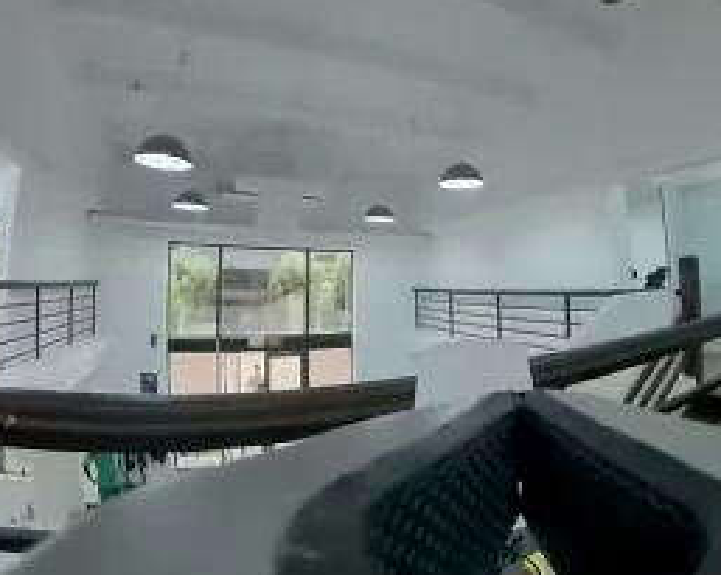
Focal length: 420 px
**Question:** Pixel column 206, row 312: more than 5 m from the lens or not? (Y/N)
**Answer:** Y.

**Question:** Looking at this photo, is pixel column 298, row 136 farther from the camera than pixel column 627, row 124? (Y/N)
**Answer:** Y.

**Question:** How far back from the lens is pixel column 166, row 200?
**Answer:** 7.00 m.

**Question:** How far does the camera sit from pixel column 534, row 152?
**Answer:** 4.90 m.

